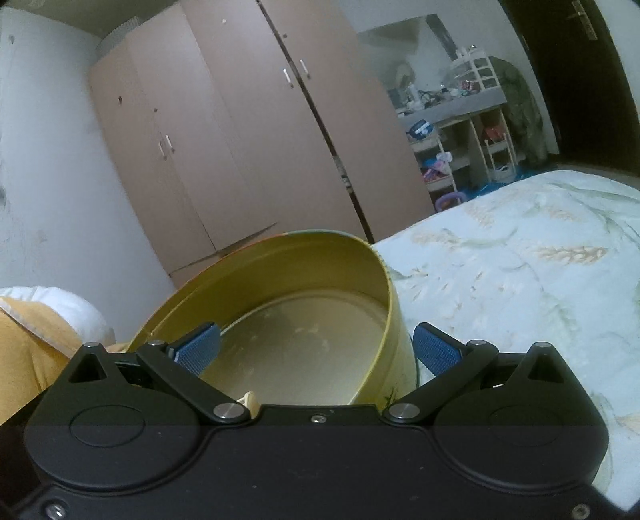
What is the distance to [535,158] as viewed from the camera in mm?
1779

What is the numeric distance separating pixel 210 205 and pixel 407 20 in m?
2.029

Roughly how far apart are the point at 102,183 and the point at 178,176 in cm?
49.9

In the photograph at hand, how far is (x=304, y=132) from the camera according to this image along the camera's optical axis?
1.444 meters

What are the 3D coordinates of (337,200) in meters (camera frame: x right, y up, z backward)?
(0.101, 0.274, -1.552)

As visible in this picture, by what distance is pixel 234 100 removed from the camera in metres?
1.408

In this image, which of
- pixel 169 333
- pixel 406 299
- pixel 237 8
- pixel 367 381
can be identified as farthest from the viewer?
pixel 237 8

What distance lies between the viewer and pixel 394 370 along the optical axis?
0.150m

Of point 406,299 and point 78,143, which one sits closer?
point 406,299

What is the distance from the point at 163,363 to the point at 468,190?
2093mm

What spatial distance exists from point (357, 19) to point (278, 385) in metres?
2.458

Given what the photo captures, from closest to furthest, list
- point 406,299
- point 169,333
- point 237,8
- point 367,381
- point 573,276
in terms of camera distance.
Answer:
point 367,381 < point 573,276 < point 406,299 < point 169,333 < point 237,8

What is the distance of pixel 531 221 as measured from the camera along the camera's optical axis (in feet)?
0.817

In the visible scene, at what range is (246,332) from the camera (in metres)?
0.331

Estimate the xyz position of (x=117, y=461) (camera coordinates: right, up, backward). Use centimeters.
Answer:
(-3.6, -3.8, -3.4)

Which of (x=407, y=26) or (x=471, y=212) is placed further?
(x=407, y=26)

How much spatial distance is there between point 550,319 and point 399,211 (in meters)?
1.449

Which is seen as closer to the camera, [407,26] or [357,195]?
[357,195]

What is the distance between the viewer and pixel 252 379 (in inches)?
10.35

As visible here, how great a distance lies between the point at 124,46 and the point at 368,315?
2.144 m

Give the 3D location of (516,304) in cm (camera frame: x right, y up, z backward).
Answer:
(15.4, -4.0, -19.1)

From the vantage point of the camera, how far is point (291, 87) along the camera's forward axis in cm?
137.1

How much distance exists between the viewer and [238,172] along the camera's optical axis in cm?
152.5
